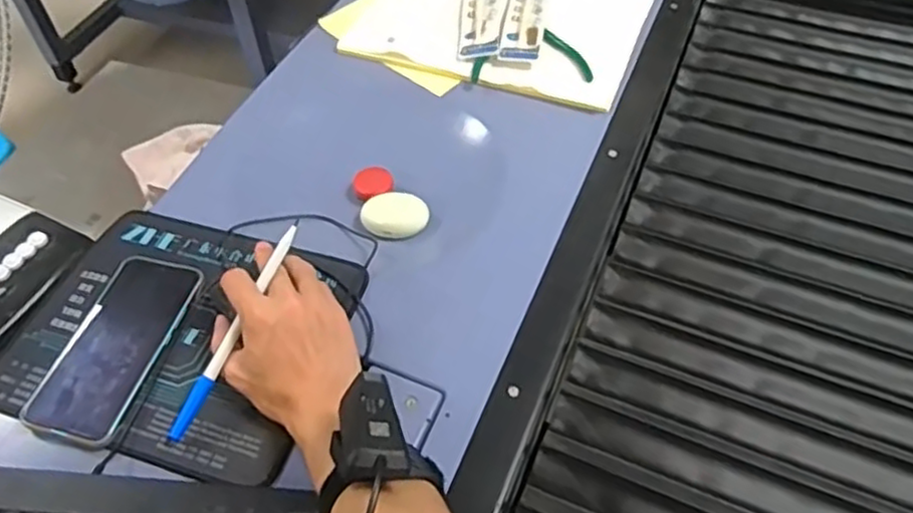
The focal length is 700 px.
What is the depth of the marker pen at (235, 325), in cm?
51.0
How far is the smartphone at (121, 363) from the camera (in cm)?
54.1
